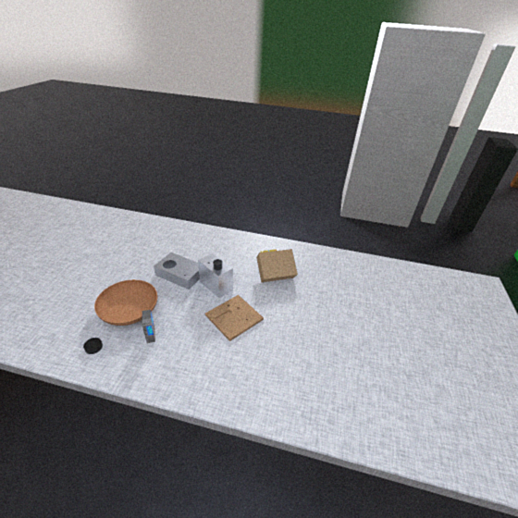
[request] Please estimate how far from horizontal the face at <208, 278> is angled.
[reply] Approx. 90°.
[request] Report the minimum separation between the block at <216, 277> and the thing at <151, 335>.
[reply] Approx. 16 centimetres.
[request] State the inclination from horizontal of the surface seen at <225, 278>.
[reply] Approx. 89°.
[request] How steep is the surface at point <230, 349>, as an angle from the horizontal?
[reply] Approx. 0°.
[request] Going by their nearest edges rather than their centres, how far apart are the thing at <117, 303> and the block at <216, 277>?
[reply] Approx. 12 centimetres.
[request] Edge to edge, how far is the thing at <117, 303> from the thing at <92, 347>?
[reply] Approx. 3 centimetres.
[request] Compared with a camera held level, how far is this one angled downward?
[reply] Approx. 39°.
